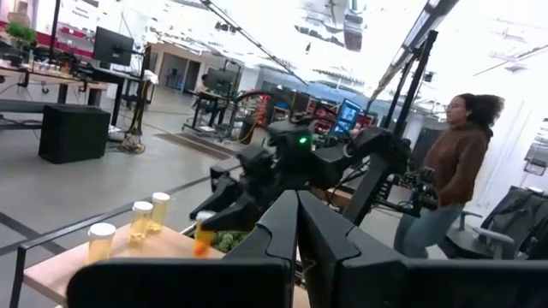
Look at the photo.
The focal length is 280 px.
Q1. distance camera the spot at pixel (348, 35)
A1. about 466 cm

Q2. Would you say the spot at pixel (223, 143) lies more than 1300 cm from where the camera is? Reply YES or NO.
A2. NO

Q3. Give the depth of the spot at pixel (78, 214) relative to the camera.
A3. about 206 cm

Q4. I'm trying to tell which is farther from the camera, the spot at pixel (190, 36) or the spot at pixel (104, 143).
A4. the spot at pixel (190, 36)

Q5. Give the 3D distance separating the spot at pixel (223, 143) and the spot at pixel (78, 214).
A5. about 366 cm

